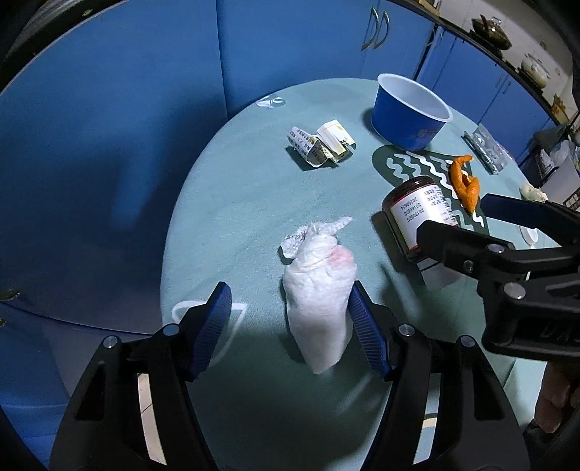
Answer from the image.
The spot at <381, 56> is at a depth of 0.412 m.
The spot at <160, 70> is at a depth of 0.130 m.
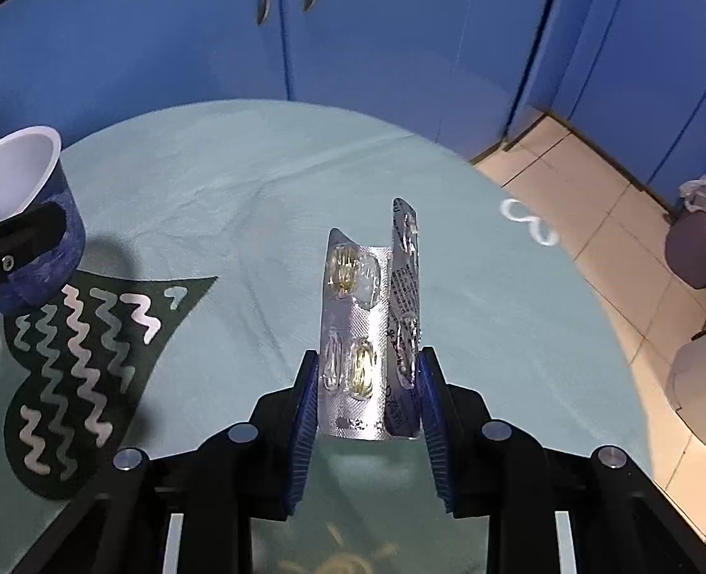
The spot at <252, 343> is at a depth of 0.183 m.
The spot at <509, 499> is at a depth of 0.056 m.
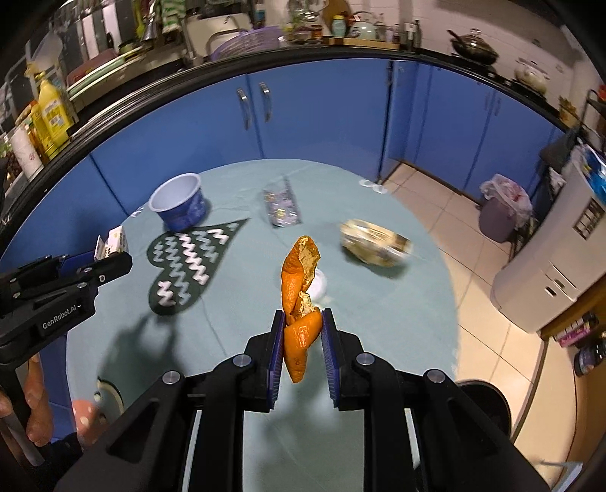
The spot at <286, 277> is at a depth of 0.127 m.
The spot at <291, 95> is at a depth of 0.516 m.
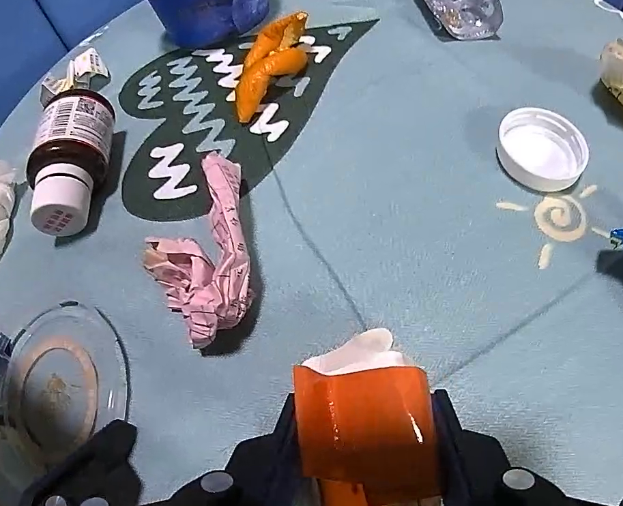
The spot at <448, 348> is at a depth of 0.131 m.
The spot at <61, 130> is at a depth of 0.167 m.
